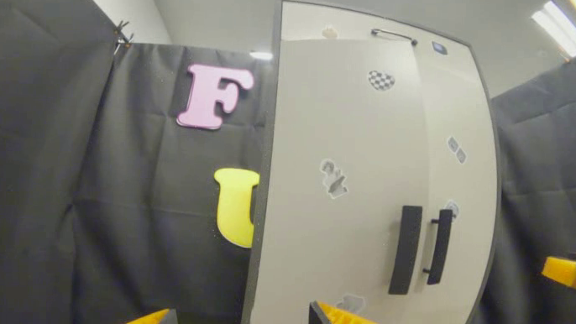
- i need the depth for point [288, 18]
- Roughly 25.3 in.
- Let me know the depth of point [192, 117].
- Roughly 49.3 in.
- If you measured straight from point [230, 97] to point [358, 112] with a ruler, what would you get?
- Roughly 35.4 in.
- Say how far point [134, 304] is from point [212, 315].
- Roughly 13.7 in.
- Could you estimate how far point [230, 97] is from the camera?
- Roughly 50.9 in.
